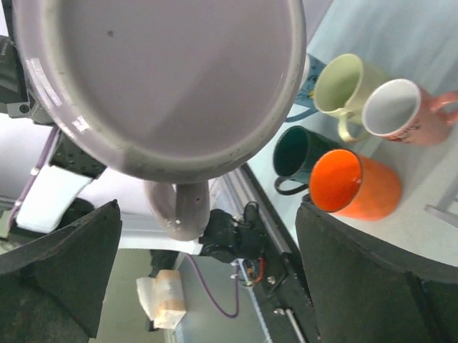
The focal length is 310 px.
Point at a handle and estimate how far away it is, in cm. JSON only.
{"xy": [448, 98], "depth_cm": 31.3}
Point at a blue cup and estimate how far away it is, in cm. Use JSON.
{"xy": [306, 94], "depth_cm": 49.3}
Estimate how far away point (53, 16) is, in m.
0.093
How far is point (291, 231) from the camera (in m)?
0.579
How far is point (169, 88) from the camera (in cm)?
11.2
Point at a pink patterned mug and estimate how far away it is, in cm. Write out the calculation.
Location: (412, 128)
Opposite edges: (410, 143), (421, 88)
Size in pixels = √((421 - 410)² + (143 - 88)²) = 56 px
True size ≈ 6.3 cm
Distance from the camera = focal length × true size / size in pixels = 310 × 6.3 / 56 = 34.9 cm
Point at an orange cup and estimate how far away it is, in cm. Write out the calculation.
Location: (368, 193)
Opposite edges: (345, 216), (365, 157)
Size in pixels = √((365 - 345)² + (216 - 157)²) = 62 px
True size ≈ 7.7 cm
Distance from the camera = focal length × true size / size in pixels = 310 × 7.7 / 62 = 38.5 cm
